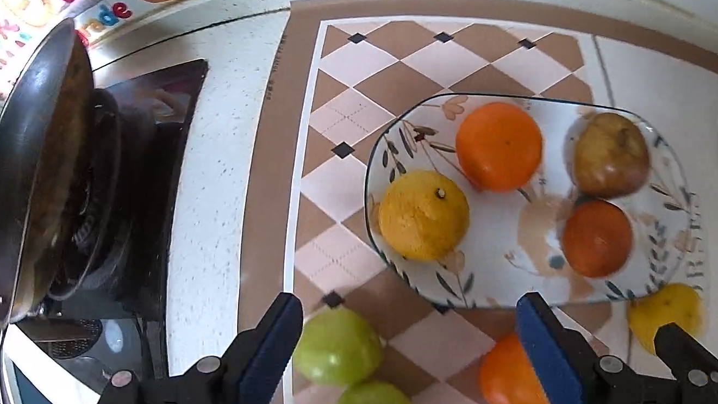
[request] If this photo were flipped upside down, would the yellow lemon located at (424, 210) appear below the orange located at (500, 141)?
A: yes B: no
[reply] B
[request] If the camera were centred on the orange located at (500, 141) and should pan to centre the green fruit located at (339, 350), which pan direction would be an error, right or left?
A: right B: left
[reply] A
[request] If the green fruit located at (339, 350) drifted to the left in the image, would it gain clearance from the orange located at (500, 141)?
A: no B: yes
[reply] B
